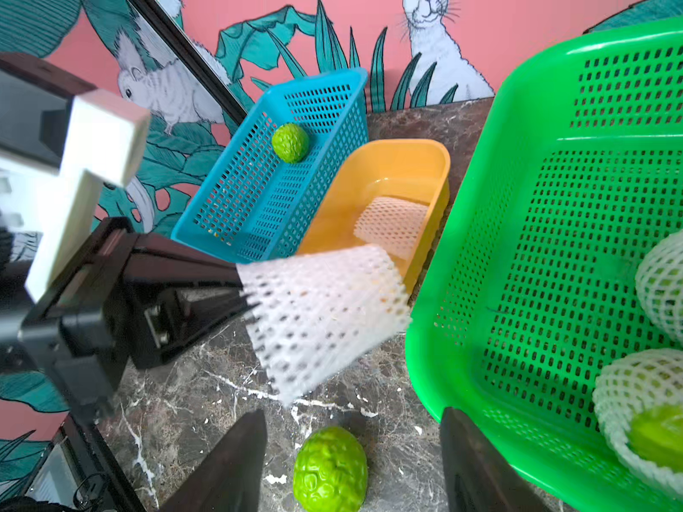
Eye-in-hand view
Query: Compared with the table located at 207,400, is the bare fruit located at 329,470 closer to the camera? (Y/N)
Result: Y
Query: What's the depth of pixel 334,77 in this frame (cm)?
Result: Roughly 48.6 cm from the viewpoint.
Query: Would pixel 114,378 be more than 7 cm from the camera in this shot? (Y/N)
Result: Y
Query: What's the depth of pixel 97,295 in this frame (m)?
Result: Depth: 0.133 m.
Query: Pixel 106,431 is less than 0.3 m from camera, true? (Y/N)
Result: N
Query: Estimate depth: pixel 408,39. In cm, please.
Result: Its depth is about 45.5 cm.
